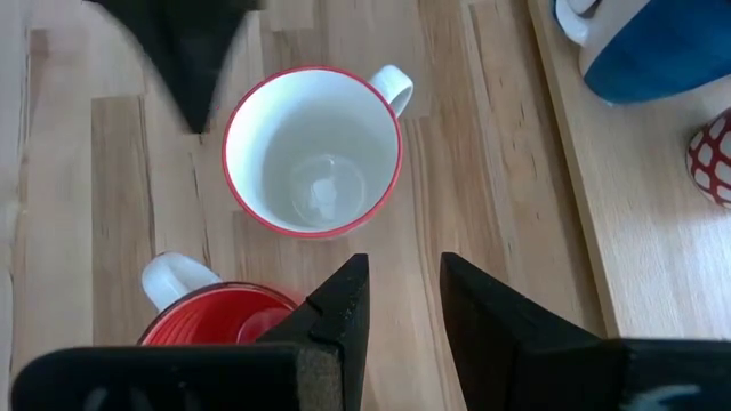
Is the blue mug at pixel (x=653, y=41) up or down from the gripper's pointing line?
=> Up
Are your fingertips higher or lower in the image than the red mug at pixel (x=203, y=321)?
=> Higher
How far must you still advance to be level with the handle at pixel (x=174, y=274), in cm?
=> 6.0 cm
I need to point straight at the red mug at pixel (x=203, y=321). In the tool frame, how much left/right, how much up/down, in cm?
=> Left 10.1 cm, down 7.1 cm
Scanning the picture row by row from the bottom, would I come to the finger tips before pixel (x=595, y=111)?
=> Yes
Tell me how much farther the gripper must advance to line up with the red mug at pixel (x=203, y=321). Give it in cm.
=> 6.7 cm
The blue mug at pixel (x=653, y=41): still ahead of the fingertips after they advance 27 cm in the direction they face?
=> No
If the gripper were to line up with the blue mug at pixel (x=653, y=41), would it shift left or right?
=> Right
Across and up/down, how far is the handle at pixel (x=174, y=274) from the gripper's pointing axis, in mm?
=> Left 107 mm, down 38 mm
